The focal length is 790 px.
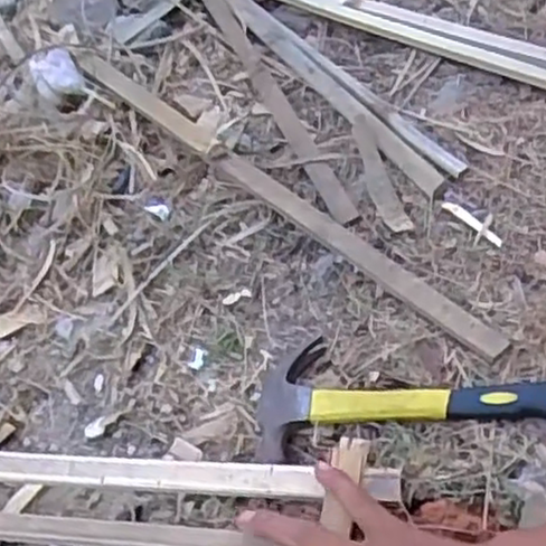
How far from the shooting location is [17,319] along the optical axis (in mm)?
657

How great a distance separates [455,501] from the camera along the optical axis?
0.476m

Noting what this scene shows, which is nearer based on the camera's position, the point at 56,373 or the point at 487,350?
the point at 487,350

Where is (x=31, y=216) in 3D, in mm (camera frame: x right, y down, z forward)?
(-208, -50, 715)

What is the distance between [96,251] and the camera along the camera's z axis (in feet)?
2.203

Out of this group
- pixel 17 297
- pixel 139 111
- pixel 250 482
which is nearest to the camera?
pixel 250 482

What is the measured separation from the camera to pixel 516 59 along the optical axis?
2.238 feet

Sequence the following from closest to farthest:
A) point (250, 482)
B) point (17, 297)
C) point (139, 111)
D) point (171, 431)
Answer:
point (250, 482), point (171, 431), point (17, 297), point (139, 111)

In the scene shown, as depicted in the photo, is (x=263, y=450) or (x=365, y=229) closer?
(x=263, y=450)

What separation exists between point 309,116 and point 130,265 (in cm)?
21.7

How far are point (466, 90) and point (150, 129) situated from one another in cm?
28.6

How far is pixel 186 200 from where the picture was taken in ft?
2.278

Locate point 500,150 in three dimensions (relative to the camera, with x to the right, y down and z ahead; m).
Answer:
(0.187, -0.101, 0.633)

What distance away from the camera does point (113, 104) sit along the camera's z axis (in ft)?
2.477

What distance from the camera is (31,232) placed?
2.336 ft

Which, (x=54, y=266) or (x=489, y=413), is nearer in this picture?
(x=489, y=413)

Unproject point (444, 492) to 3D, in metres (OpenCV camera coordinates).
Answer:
(0.105, 0.134, 0.481)

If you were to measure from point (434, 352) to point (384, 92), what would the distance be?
0.939 ft

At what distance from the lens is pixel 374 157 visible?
0.655 meters

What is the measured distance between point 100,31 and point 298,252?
0.358 meters

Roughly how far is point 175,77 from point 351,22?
18.6cm

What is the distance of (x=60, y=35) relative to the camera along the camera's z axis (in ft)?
2.760

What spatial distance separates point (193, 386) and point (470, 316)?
20.6 cm
